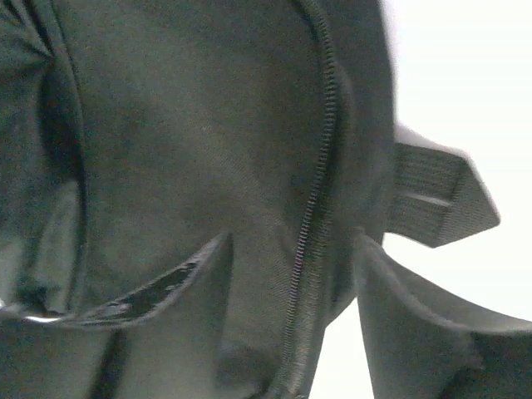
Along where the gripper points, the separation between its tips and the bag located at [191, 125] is 79 mm.
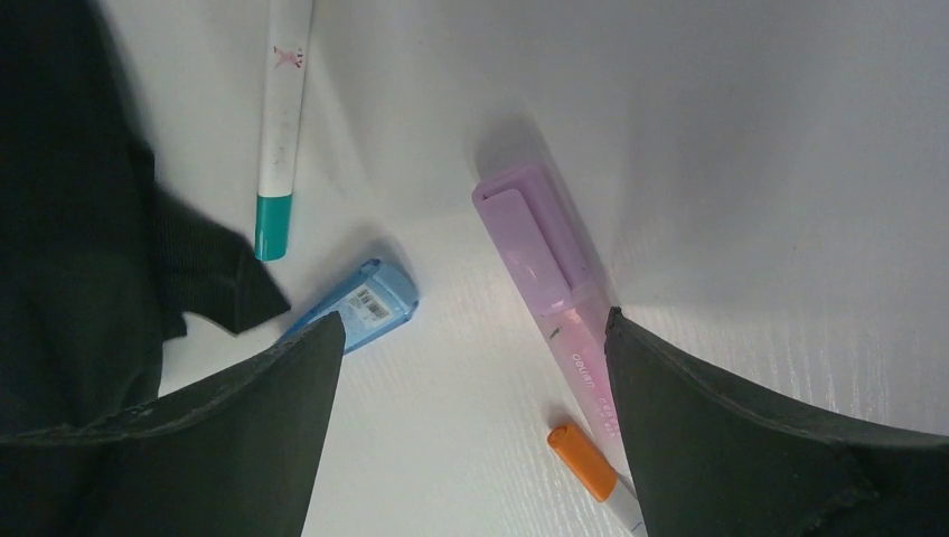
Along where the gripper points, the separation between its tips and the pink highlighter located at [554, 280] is 12 mm.
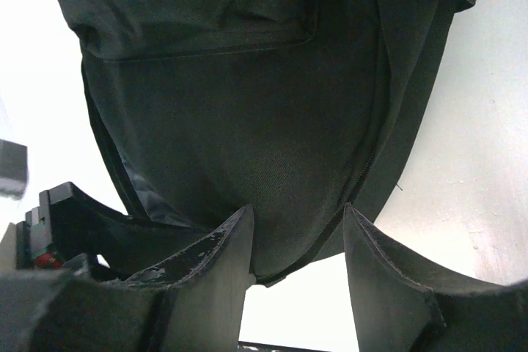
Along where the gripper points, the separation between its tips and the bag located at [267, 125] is 67 mm.
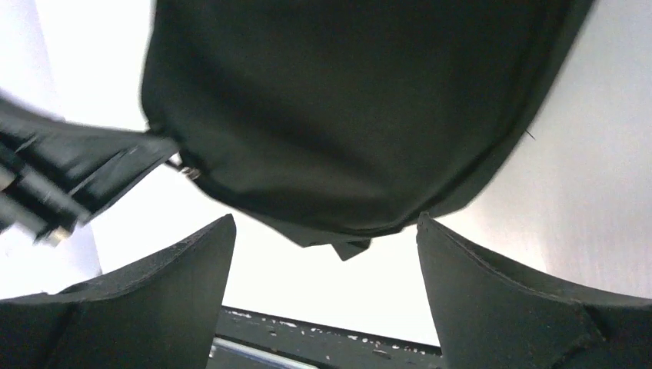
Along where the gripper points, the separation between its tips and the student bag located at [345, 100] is 100 mm.
